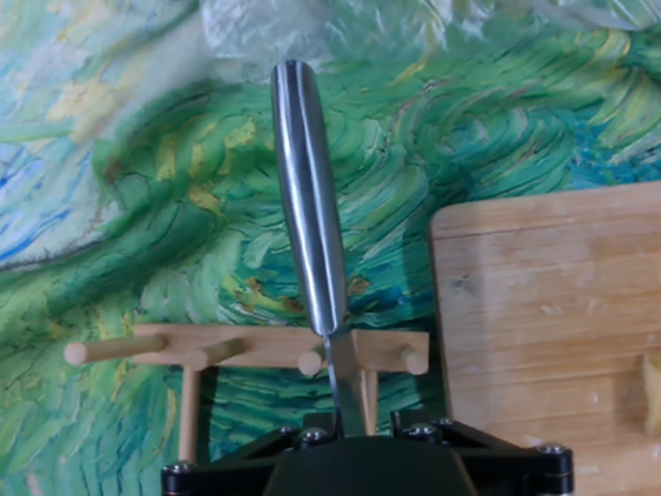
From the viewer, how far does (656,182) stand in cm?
32.4

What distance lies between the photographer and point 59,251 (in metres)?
0.35

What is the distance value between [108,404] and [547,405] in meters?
0.24

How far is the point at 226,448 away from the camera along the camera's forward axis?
341mm

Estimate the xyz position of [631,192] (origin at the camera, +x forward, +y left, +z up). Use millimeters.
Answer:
(323, -161, 30)

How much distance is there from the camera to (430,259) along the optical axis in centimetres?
33.4

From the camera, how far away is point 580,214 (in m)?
0.32

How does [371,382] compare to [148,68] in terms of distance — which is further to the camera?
[148,68]

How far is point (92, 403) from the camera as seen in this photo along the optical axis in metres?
0.35

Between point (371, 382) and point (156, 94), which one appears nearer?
point (371, 382)

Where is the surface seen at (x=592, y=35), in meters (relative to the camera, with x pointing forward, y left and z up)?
(0.340, -0.146, 0.119)

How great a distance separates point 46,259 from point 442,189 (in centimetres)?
21.9

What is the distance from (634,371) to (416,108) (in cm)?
18.3

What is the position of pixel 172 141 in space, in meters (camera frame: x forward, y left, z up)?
(0.354, 0.087, 0.059)

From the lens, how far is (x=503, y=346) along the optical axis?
321 millimetres

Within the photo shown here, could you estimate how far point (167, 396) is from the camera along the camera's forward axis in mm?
346

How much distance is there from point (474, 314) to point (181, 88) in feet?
0.67

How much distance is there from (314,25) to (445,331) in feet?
0.60

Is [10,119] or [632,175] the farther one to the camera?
[10,119]

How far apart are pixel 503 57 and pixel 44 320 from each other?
0.947 feet

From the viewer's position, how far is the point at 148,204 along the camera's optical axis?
0.35 metres
